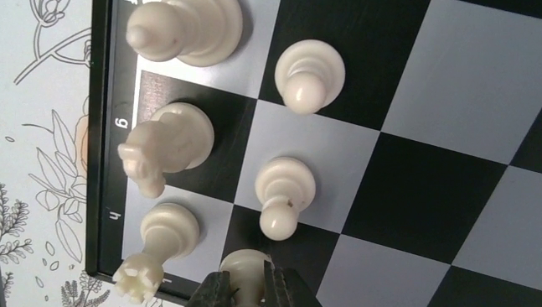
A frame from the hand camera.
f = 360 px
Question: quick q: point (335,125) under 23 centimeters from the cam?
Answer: yes

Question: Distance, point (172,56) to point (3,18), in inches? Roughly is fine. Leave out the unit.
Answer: 3

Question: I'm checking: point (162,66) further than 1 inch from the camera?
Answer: yes

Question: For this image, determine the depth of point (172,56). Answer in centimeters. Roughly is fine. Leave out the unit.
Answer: 6

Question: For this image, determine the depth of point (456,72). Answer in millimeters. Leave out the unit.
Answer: 84

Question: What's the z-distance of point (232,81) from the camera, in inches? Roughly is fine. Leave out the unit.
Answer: 4

